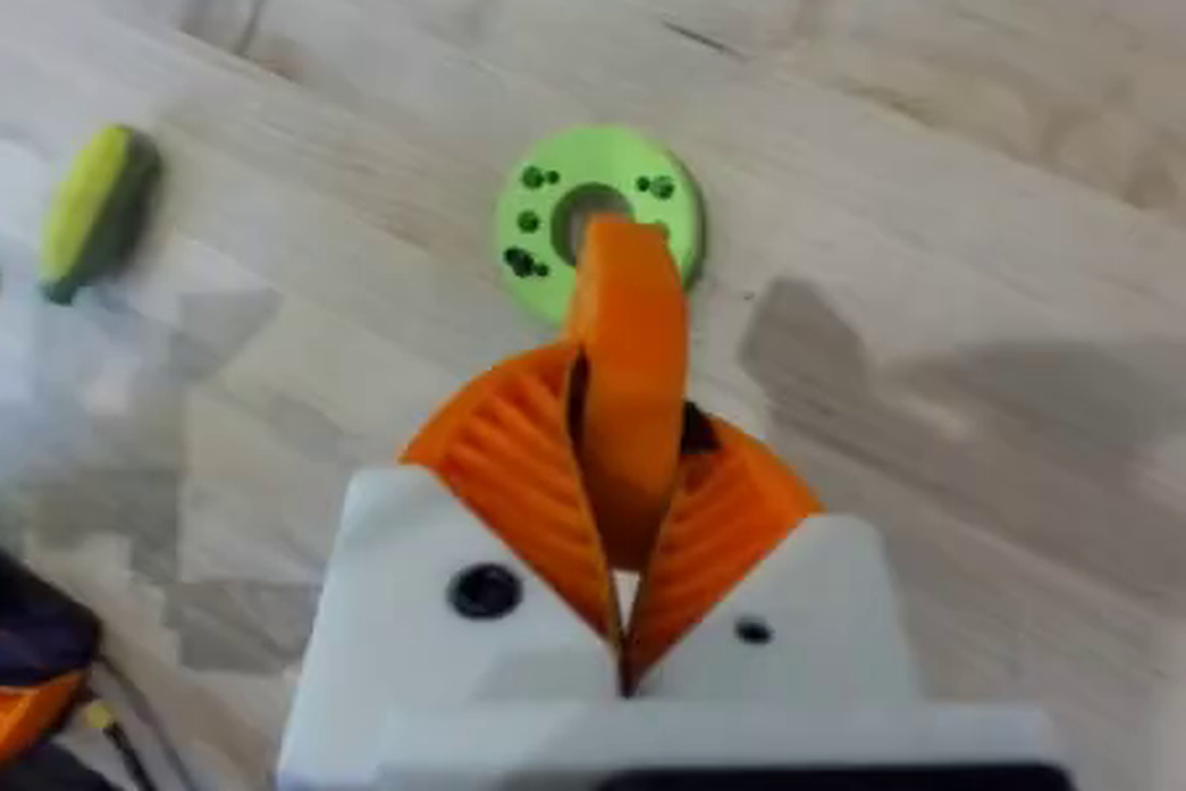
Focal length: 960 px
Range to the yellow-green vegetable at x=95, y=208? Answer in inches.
18.2 inches.
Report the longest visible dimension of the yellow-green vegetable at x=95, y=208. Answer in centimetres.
9.1 centimetres.
